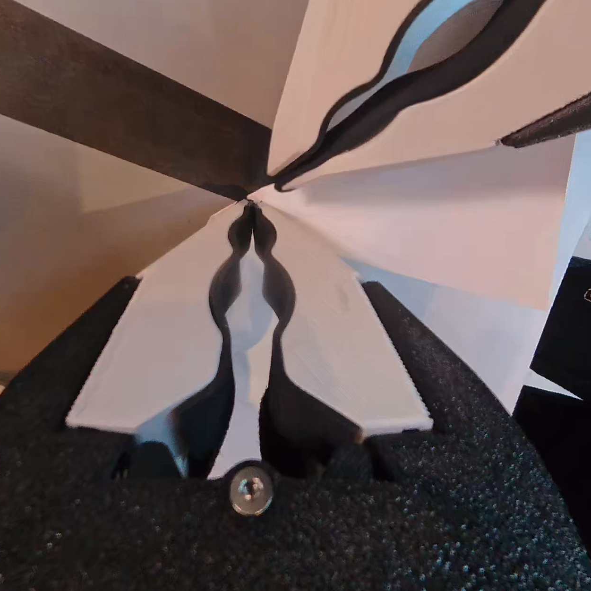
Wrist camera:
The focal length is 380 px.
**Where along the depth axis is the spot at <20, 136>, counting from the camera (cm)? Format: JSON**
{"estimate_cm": 10.8}

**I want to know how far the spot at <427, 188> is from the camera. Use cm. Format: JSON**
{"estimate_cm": 14.2}

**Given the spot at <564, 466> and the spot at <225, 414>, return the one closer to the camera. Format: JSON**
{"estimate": "spot at <225, 414>"}

